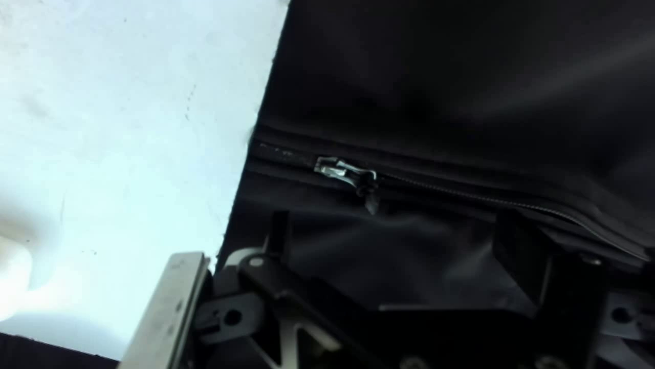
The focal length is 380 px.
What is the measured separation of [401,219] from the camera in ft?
0.603

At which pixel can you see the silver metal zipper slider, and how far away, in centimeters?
(341, 170), 17.1 centimeters

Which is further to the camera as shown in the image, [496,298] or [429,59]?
[496,298]

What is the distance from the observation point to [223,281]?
0.112 metres

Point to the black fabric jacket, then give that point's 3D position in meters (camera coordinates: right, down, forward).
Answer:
[460, 92], at (0.056, -0.038, 0.158)

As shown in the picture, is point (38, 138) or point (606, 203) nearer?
point (38, 138)

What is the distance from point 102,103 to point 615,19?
0.202m

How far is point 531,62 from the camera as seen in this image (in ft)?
0.499

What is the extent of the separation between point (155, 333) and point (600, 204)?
197mm

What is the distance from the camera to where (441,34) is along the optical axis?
14.7 cm

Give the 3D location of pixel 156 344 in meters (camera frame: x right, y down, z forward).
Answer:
(-0.037, 0.035, 0.081)

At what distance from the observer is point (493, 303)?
20.6 centimetres

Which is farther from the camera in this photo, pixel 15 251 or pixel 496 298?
pixel 496 298

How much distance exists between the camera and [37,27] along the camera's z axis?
13.8 cm

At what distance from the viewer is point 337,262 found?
0.637 ft

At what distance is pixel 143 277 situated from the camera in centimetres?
18.5

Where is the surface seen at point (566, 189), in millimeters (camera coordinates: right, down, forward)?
(113, 3, 178)

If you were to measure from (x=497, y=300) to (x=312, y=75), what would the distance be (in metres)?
0.155

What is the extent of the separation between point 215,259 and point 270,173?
0.052 metres
